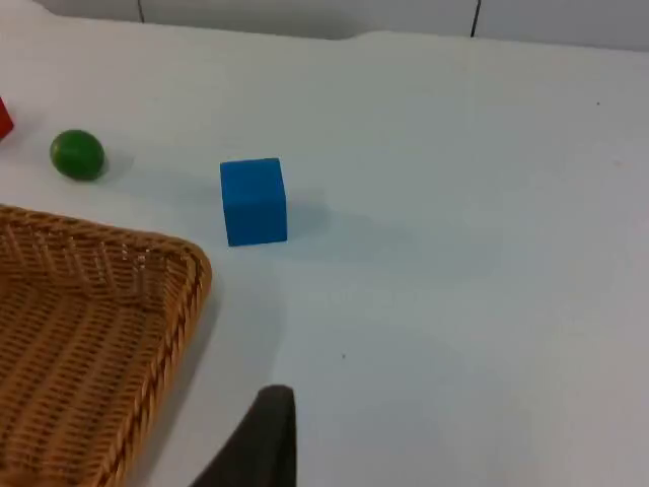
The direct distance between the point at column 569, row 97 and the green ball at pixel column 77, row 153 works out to 491 mm.
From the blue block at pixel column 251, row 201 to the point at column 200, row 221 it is 73 mm.
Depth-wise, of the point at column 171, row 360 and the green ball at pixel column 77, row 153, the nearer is the point at column 171, row 360.
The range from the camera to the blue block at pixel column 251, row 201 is 479 mm.
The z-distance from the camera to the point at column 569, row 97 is 656 mm.
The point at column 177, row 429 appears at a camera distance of 409 mm.
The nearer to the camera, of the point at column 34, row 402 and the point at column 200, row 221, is the point at column 34, row 402.
